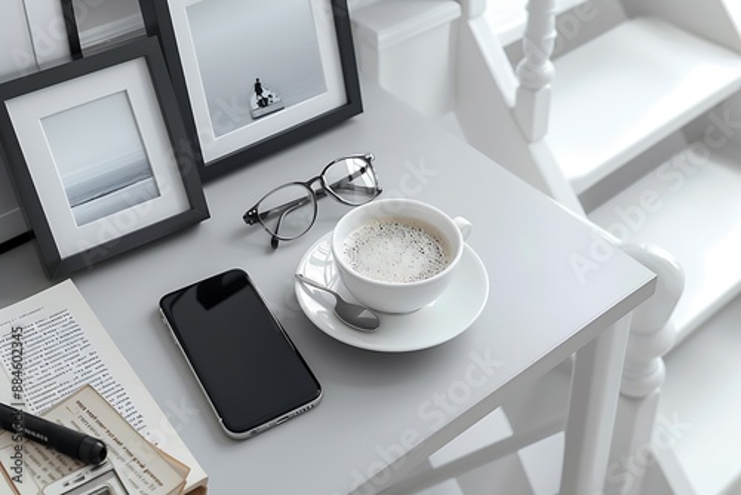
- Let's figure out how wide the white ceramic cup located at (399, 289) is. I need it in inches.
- I'd say 4.2 inches.
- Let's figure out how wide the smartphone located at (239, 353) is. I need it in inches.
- I'd say 3.0 inches.
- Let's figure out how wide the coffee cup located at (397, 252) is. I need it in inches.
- I'd say 4.0 inches.
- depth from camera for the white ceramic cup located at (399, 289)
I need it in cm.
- 109.8 centimetres, roughly.
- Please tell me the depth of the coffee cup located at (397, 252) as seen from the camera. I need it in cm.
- Approximately 114.6 centimetres.
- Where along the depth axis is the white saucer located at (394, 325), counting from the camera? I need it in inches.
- The depth is 44.5 inches.
